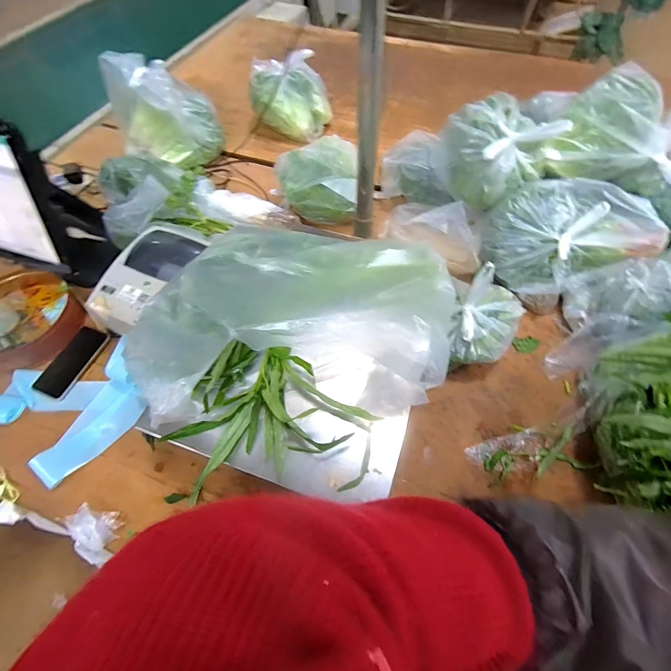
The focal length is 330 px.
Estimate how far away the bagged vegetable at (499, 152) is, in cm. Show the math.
Edge pixels: (516, 99), (454, 198)
Actual size parallel to the image plane ≈ 26.4 cm
Size in pixels = sqrt((516 - 454)^2 + (198 - 99)^2) = 117 px
Depth = focal length * actual size / size in pixels = 330 * 26.4 / 117 = 74.5 cm
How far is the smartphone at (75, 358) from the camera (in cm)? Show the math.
Edge pixels: (99, 330), (43, 395)
Actual size parallel to the image plane ≈ 18.3 cm
Size in pixels = sqrt((99 - 43)^2 + (395 - 330)^2) = 86 px
Depth = focal length * actual size / size in pixels = 330 * 18.3 / 86 = 70.2 cm
